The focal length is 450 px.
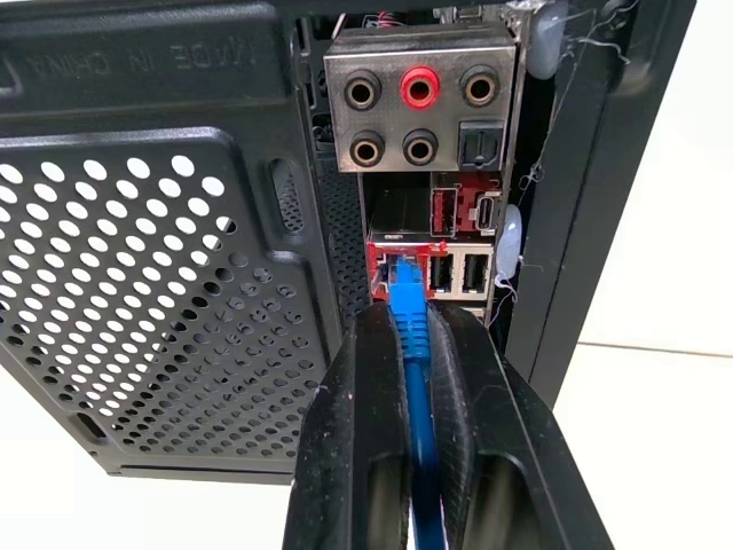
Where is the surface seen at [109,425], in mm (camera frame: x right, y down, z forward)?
(-98, 59, 175)

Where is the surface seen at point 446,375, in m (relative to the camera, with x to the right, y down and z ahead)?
(0.013, 0.016, 0.071)

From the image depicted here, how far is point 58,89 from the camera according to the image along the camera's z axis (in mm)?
89

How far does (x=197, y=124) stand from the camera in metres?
0.092

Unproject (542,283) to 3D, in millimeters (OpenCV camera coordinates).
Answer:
(44, 2, 110)

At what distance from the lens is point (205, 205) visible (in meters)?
0.104

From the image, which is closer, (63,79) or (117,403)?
(63,79)

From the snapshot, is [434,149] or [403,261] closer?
[434,149]

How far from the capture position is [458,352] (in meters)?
0.071

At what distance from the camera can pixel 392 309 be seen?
9.8 centimetres

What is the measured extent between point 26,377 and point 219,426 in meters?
0.069

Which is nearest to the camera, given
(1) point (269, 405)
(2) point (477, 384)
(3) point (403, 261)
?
(2) point (477, 384)

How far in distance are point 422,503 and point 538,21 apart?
0.082 meters

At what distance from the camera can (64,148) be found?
97 mm

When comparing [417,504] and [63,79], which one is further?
[63,79]

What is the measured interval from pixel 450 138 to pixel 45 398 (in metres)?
0.170

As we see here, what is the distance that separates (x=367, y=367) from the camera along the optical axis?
7.0 centimetres

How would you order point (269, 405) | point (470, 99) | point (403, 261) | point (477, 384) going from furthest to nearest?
point (269, 405) > point (403, 261) > point (470, 99) > point (477, 384)

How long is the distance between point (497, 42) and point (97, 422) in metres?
0.189

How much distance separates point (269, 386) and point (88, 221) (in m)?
0.075

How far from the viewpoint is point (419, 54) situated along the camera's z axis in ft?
0.277

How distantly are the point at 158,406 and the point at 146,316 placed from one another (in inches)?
1.95

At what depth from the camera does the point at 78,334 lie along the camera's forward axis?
0.139m
